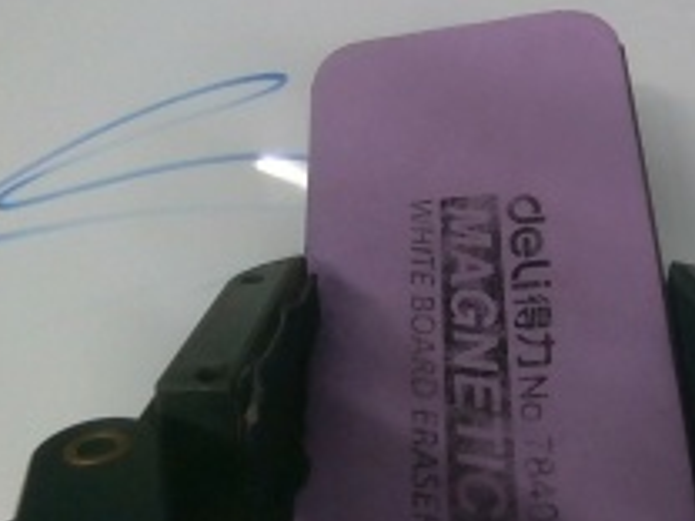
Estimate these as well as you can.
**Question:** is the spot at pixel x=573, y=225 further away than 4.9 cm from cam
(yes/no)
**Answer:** yes

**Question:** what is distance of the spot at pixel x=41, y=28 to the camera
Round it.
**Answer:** 19 cm

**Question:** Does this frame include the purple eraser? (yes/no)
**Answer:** yes

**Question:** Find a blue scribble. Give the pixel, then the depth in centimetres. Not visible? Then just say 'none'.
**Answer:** x=108, y=158, 16 cm

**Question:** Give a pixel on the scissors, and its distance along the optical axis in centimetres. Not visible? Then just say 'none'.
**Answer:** none

